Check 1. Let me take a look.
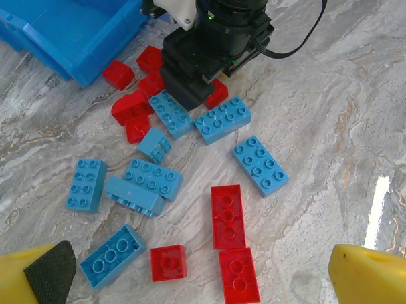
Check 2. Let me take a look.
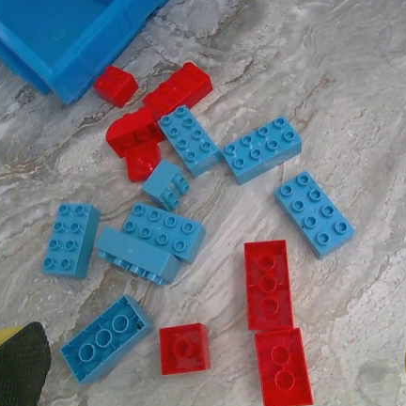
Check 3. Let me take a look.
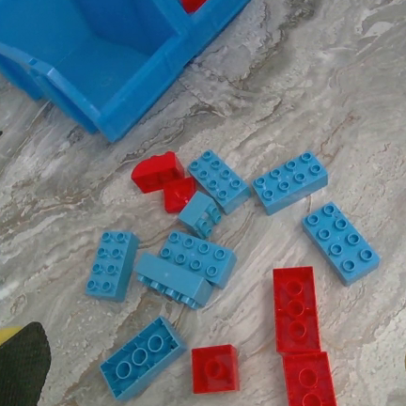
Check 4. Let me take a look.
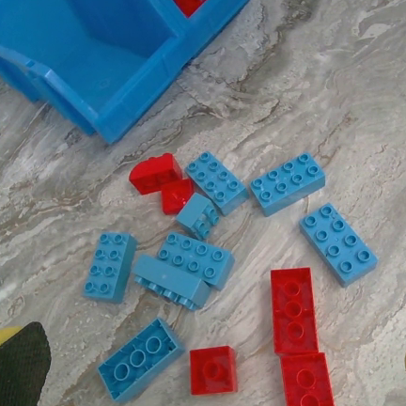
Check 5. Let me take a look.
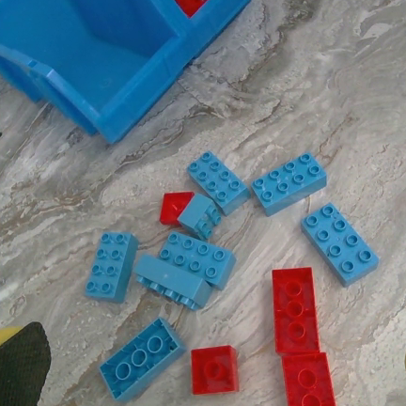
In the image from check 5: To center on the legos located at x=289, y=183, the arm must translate right.
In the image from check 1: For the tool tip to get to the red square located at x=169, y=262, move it 2.9 centimetres to the left, 13.4 centimetres down and 12.4 centimetres forward.
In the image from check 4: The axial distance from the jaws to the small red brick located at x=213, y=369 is 12.8 centimetres.
